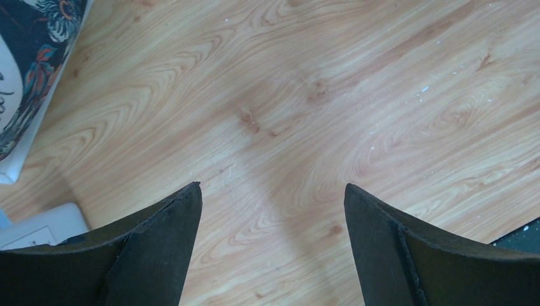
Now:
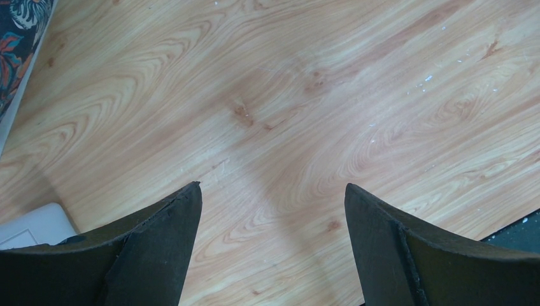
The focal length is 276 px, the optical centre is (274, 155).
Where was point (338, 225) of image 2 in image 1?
[340, 229]
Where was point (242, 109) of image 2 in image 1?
[249, 116]
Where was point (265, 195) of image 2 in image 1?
[270, 199]
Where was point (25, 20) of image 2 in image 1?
[59, 34]
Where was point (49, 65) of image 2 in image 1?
[75, 75]
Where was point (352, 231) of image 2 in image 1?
on the gripper
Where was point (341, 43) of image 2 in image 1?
[342, 56]
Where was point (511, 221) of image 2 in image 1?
[512, 229]
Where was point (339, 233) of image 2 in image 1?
[341, 237]
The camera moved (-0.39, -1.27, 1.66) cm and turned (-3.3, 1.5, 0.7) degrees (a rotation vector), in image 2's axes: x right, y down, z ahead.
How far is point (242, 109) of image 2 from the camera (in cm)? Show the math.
Match in image 1: (249, 116)
Lens distortion: small
Corrected for the turn = (249, 116) rotated by (3.3, -1.5, -0.7) degrees = (241, 100)
Disparity in y = 100 − 109 = -9 px, too small to triangulate
Depth ≈ 30.4 cm
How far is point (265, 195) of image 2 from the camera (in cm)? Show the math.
Match in image 1: (270, 199)
Lens distortion: small
Corrected for the turn = (270, 199) rotated by (3.3, -1.5, -0.7) degrees = (263, 183)
Disparity in y = 183 − 195 = -12 px
Pixels from centre = 183 − 155 = 28 px
Depth = (focal length × move down − pixels from centre × move ahead) ÷ disparity = (276 × (-1.27) − 28 × 1.66) ÷ (-12) = (-350.52 − 46.48) ÷ (-12) = -397 ÷ (-12) = 33.1 cm
